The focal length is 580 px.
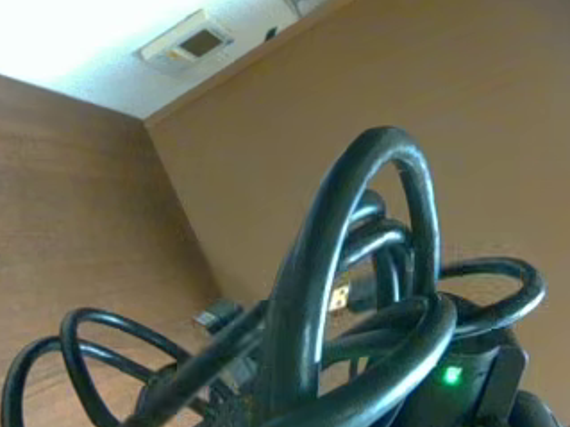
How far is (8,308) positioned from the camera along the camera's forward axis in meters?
0.612

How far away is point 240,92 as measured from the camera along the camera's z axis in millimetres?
1126

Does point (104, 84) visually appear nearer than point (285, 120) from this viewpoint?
Yes

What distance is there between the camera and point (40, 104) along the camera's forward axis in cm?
85.3

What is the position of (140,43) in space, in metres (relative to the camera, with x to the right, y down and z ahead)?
(-0.222, -0.261, 0.897)

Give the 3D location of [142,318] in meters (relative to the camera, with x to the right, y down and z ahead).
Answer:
(-0.204, 0.151, 0.829)

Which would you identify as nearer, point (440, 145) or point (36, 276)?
point (36, 276)

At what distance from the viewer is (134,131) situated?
3.634ft

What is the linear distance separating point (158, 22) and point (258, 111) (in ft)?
0.984

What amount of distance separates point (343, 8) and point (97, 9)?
48.1cm

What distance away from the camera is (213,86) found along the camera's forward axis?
114.3cm

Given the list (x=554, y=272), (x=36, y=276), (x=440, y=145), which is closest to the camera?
(x=36, y=276)

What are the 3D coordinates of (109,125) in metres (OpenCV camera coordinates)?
(-0.306, -0.153, 1.022)

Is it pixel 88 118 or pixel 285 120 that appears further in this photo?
pixel 285 120

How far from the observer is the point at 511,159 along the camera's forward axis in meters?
0.963

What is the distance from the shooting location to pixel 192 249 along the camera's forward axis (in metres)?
1.090

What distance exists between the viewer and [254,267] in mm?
1104

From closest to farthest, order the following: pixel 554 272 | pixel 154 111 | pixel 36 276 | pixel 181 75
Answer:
pixel 36 276 → pixel 554 272 → pixel 181 75 → pixel 154 111

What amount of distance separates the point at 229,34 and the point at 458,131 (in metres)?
0.424

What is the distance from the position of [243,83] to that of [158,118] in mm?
193

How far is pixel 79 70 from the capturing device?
88.8cm

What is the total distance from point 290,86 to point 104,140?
1.158 ft

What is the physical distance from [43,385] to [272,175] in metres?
0.599
